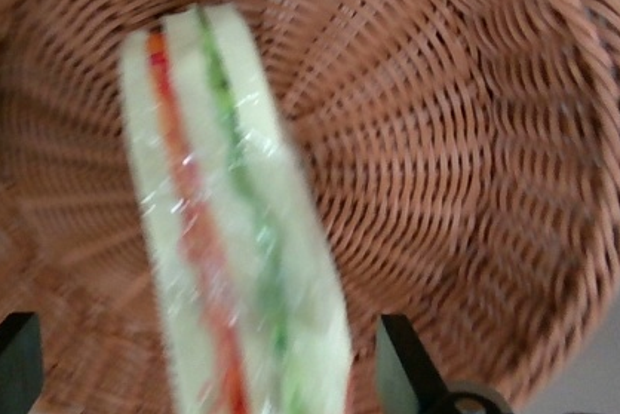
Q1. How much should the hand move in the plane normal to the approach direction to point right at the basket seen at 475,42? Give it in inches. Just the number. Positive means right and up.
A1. [+3.7, +3.1]

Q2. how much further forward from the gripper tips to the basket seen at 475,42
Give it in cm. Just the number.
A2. 6.3

